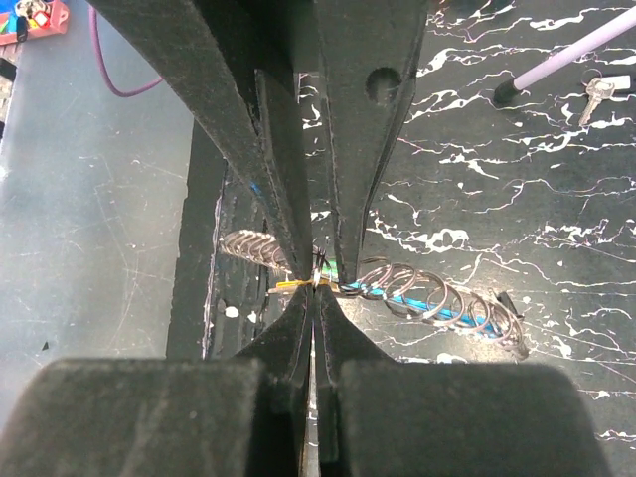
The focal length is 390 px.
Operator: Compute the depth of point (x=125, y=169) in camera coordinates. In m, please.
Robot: I'd say 0.566 m.
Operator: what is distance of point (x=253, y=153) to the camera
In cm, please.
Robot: Somewhere near 10.4 cm.
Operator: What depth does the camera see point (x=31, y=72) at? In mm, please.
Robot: 669 mm from the camera.
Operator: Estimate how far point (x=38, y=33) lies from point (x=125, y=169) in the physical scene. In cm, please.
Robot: approx 34.2 cm
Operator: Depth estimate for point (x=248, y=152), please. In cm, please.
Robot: The camera is 10.4 cm from point (x=248, y=152).
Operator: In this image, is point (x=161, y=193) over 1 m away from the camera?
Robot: No.
